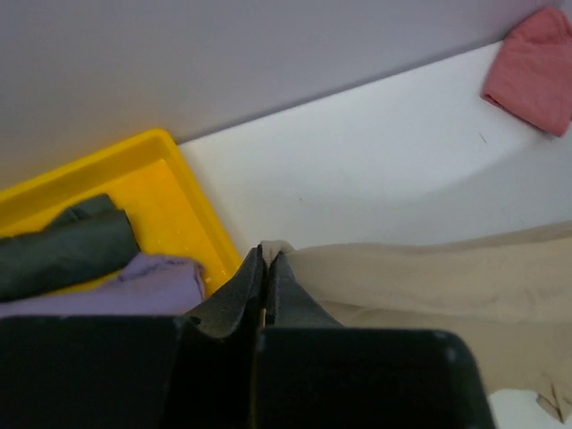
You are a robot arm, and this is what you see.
<question>Which one's further back, pixel [482, 323] or pixel [98, 211]?</question>
<answer>Pixel [482, 323]</answer>
<question>Which one's further back, pixel [222, 294] or pixel [115, 27]?</question>
<answer>Pixel [115, 27]</answer>
<question>Which one's further back, pixel [264, 274] or pixel [189, 283]?</question>
<answer>Pixel [189, 283]</answer>
<question>Guess how far pixel [15, 256] is from the lens. Answer in meters.</question>
<answer>About 0.394 m</answer>
<question>How much distance lies between pixel [482, 323] and pixel [98, 211], point to point? Answer in meters.</question>
<answer>About 0.550 m</answer>
<question>I need the actual distance from pixel [264, 274] to pixel [189, 283], not the on-screen one. Answer in meters.</question>
<answer>About 0.311 m</answer>
